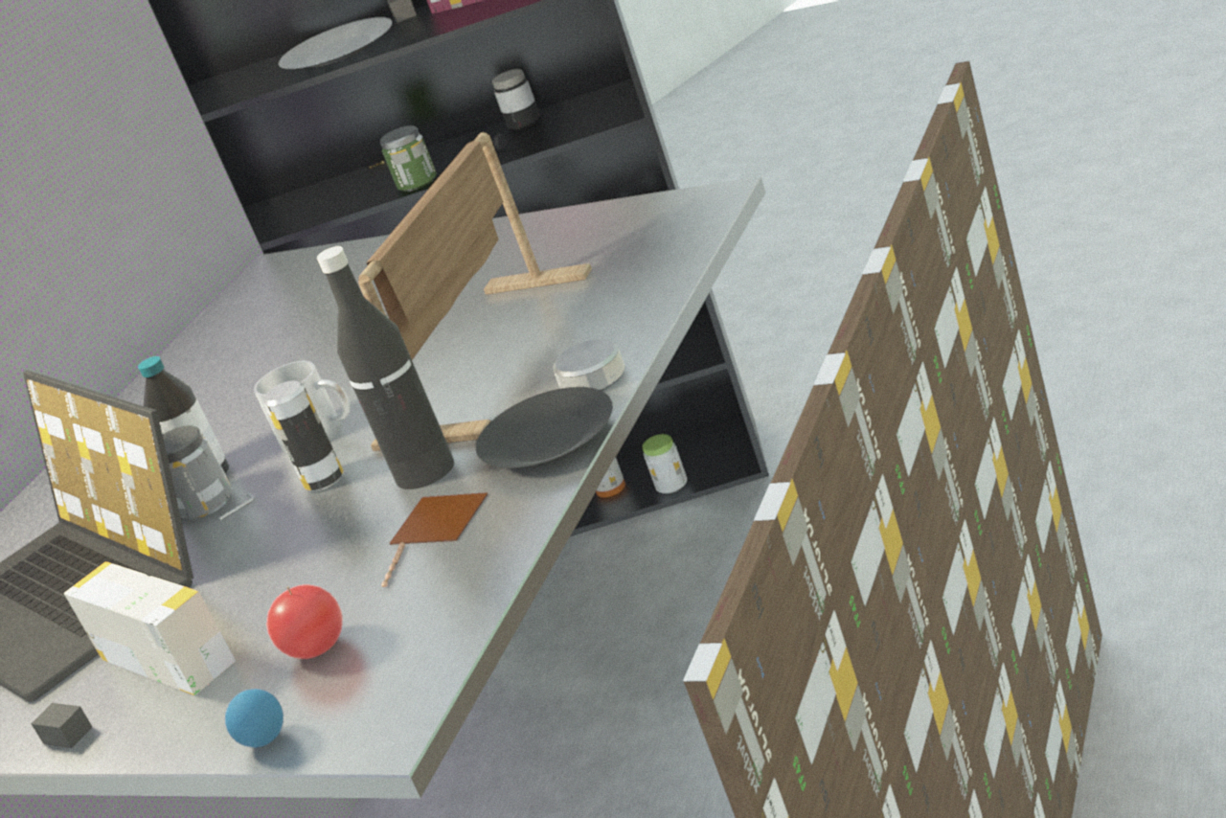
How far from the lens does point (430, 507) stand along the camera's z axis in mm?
2027

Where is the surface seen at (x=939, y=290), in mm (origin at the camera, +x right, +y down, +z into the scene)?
(398, -144, 2138)

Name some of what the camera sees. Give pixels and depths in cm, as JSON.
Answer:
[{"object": "jar", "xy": [195, 472], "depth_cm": 216.5}, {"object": "laptop", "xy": [93, 528], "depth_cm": 220.8}]

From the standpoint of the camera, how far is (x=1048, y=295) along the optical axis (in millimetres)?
3857

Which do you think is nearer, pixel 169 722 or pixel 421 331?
pixel 169 722

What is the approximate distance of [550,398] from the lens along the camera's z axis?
2135mm

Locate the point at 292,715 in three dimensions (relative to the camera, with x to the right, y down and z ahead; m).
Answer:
(-0.321, 0.307, 1.756)

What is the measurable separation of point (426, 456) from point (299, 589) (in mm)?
298

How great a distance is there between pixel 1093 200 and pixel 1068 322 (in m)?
0.575

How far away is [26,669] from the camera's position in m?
1.982

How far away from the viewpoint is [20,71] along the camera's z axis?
251.0cm

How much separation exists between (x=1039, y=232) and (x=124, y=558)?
2624mm

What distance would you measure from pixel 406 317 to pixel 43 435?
19.58 inches

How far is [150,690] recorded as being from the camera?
1882 millimetres

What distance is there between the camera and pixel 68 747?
1835mm

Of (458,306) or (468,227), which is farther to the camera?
(458,306)

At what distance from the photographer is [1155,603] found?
287.0cm

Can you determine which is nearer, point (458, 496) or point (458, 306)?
point (458, 496)
